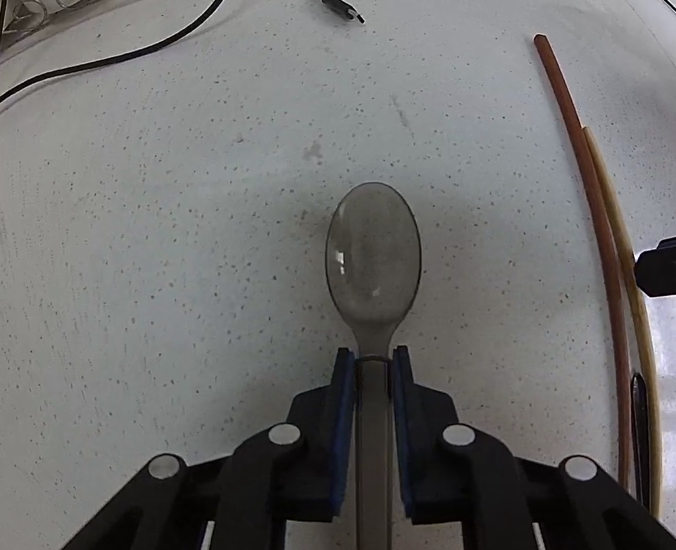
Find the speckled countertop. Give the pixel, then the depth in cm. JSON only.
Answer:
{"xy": [129, 256], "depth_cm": 13.9}

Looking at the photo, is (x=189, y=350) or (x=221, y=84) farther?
(x=221, y=84)

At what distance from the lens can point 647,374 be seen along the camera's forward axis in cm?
12.6

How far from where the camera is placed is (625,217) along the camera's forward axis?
0.488 ft

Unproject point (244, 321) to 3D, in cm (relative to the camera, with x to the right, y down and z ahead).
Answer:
(-3.3, 1.6, 13.4)

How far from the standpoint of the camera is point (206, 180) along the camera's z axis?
14.7 centimetres

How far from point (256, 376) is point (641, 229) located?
186mm

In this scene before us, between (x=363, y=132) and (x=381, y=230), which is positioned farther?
(x=363, y=132)

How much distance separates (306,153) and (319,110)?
0.074ft

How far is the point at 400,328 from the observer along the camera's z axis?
5.30 inches

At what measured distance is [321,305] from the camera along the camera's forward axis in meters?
0.136

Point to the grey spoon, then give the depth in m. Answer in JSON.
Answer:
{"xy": [374, 261], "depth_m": 0.127}

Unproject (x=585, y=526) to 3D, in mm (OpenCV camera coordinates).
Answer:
(41, 44, 47)

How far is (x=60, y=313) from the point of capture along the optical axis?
0.132 meters

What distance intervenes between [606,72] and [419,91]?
5.32 inches

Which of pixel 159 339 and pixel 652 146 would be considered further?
pixel 652 146

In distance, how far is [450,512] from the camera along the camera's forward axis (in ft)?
0.210

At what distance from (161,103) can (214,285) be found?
0.309 ft

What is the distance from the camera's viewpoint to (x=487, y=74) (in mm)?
166
